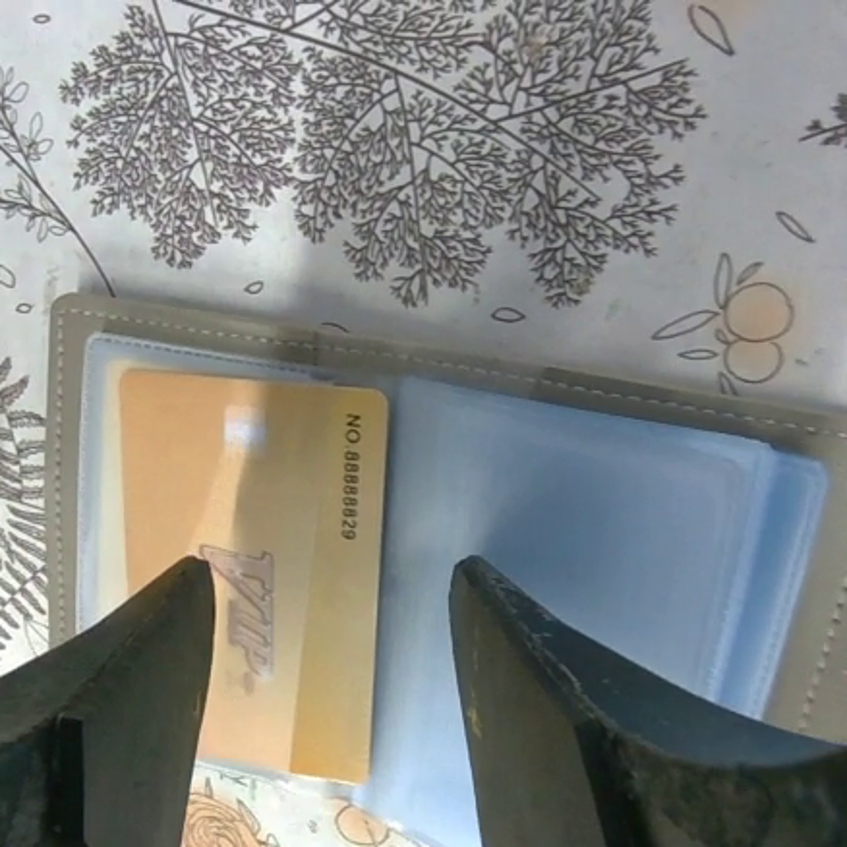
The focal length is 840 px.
how far sideways is the gold card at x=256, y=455 from the tool tip
(in millimetres)

To line the gripper up with the gold card, it needs to move 14 mm to the left.

how far do I still have to push forward to be even with the gold card
(in millimetres)

The axial distance from the jaws to the gold card is 24 mm.

